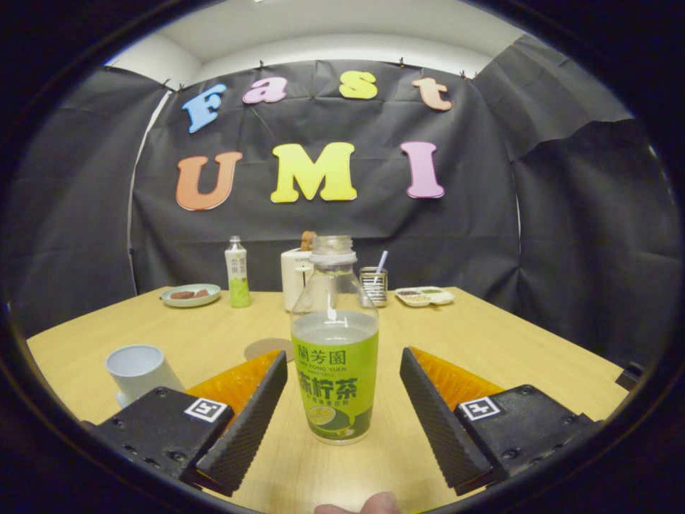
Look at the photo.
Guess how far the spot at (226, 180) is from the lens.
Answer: 815mm
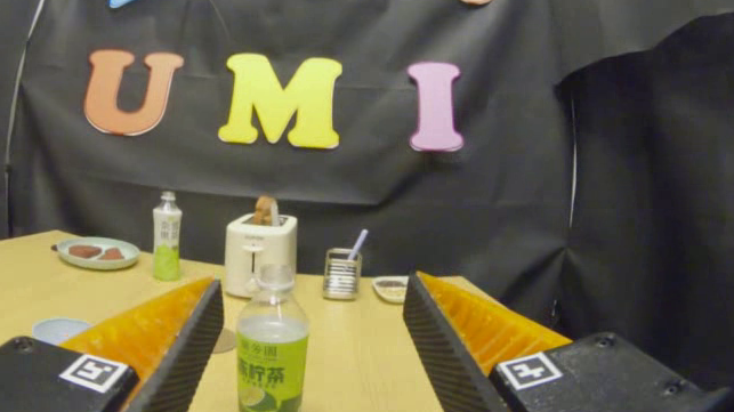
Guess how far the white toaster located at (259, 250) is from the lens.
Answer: 644mm
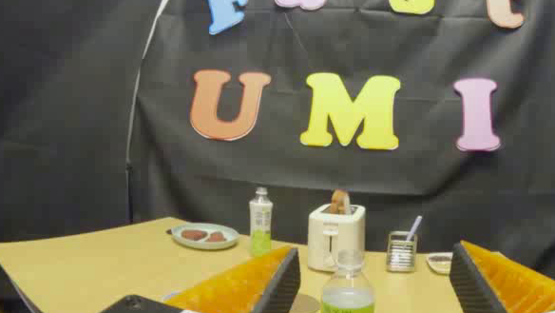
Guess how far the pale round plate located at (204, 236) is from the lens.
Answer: 871mm
